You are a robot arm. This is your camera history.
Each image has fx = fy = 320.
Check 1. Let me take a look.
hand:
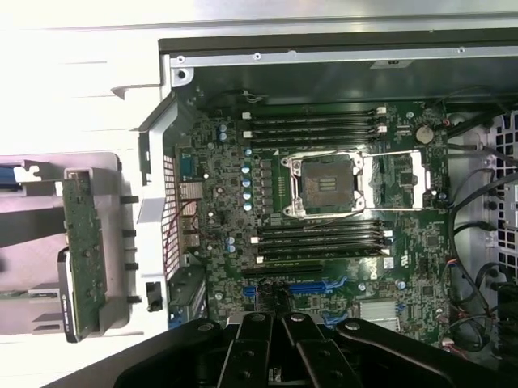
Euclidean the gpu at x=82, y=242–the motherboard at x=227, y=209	6 inches
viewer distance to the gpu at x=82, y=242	12 inches
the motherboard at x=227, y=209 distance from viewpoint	14 inches
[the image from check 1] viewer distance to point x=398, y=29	14 inches
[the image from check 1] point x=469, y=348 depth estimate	14 inches
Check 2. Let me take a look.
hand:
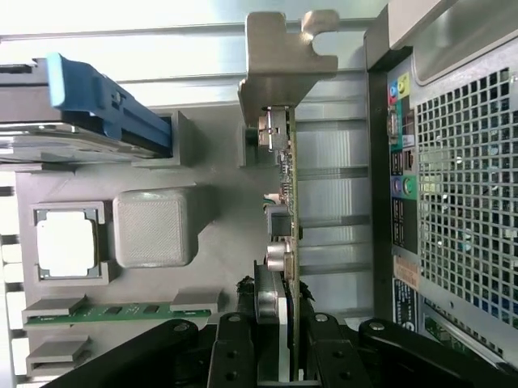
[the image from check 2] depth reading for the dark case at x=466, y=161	6 inches
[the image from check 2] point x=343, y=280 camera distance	11 inches
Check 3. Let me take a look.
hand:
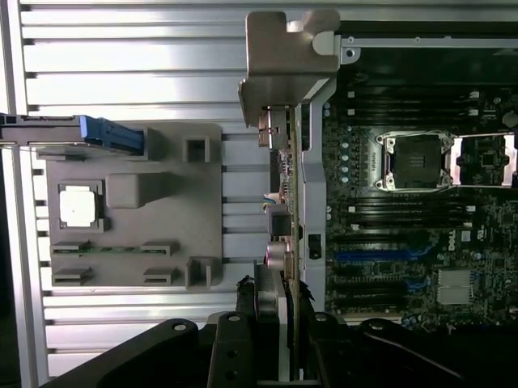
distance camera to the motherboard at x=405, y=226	16 inches
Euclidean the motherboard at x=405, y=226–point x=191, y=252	11 inches
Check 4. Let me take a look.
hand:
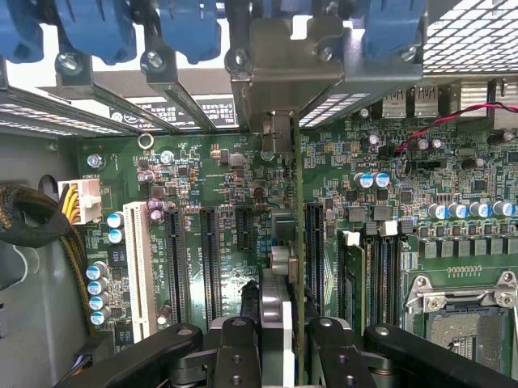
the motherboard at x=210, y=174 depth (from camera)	7 inches
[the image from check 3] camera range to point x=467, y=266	16 inches
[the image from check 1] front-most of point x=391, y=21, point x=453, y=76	point x=453, y=76
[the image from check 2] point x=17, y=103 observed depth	4 inches
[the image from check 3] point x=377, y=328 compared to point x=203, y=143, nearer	point x=377, y=328
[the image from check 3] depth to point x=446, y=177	15 inches
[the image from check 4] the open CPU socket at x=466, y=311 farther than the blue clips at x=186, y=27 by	5 inches
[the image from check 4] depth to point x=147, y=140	7 inches
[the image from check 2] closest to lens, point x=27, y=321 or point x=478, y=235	point x=478, y=235
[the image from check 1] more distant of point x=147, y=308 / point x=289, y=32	point x=289, y=32
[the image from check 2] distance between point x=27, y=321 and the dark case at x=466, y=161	12 inches
